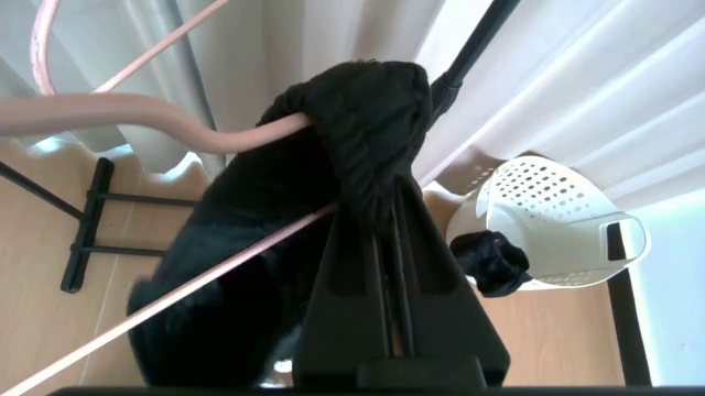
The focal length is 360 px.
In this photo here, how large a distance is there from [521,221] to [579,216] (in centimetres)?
16.1

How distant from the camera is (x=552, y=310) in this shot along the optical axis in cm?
118.5

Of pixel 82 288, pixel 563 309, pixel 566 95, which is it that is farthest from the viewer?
pixel 563 309

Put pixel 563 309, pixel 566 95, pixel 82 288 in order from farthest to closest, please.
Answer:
pixel 563 309 → pixel 82 288 → pixel 566 95

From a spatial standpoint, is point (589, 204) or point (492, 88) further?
point (589, 204)

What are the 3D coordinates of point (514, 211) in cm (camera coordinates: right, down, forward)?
(52.2, 4.3, 114.1)

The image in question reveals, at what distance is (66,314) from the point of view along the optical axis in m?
0.902

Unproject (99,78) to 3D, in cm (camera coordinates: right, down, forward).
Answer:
(-53.4, -25.4, 75.3)

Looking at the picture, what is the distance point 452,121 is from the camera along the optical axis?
84.8 cm

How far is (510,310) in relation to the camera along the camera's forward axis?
115.2 cm

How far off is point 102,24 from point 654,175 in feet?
4.222

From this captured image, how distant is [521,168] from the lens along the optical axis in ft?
3.326

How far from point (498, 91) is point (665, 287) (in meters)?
0.775

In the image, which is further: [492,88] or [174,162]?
[174,162]

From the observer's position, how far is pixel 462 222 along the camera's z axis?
1.029 m

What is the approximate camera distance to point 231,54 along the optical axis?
71.0cm

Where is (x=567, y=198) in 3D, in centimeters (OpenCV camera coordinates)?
(63.6, 0.1, 104.7)

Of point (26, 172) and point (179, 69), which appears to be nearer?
point (179, 69)

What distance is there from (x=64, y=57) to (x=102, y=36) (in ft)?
0.420

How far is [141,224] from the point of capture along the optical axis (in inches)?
39.76

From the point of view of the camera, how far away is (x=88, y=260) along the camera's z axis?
952 mm

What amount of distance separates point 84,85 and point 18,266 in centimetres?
52.4

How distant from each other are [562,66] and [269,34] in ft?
1.761
